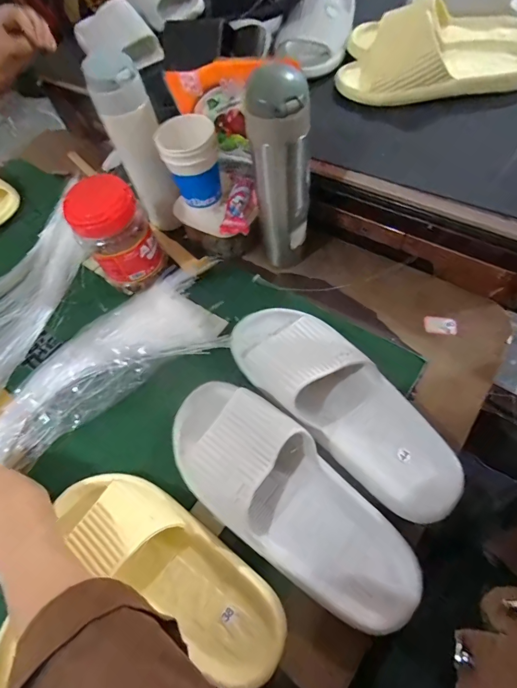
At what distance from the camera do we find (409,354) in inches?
16.88

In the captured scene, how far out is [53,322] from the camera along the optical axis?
52.3cm

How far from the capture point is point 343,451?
1.180ft

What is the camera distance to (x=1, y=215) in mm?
645

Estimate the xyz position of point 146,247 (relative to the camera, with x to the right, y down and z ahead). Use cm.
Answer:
(-14.9, -12.8, 47.8)

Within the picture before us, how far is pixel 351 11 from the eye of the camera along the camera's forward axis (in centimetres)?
57.4

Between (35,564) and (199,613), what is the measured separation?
0.143 metres

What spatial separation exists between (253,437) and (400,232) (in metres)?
0.328

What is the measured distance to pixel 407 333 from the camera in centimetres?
44.4

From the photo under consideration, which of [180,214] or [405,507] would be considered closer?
[405,507]

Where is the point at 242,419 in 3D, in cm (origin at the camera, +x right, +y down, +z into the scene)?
(-1.6, 7.5, 35.5)

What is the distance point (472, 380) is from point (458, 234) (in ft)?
0.556

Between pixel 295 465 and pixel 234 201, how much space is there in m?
0.339

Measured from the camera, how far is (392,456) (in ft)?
1.169

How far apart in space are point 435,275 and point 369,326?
12.8cm

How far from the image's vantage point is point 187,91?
430 millimetres

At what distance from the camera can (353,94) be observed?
513 mm

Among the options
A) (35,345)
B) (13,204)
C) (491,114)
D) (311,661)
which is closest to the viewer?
(311,661)

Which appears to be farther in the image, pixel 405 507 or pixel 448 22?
pixel 448 22

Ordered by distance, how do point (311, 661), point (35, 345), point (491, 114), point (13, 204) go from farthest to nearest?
point (13, 204) > point (35, 345) > point (491, 114) > point (311, 661)

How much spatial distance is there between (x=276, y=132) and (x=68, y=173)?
0.552 metres

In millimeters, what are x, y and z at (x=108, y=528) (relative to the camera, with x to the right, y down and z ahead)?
(-135, 167, 324)

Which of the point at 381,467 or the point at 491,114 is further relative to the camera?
the point at 491,114
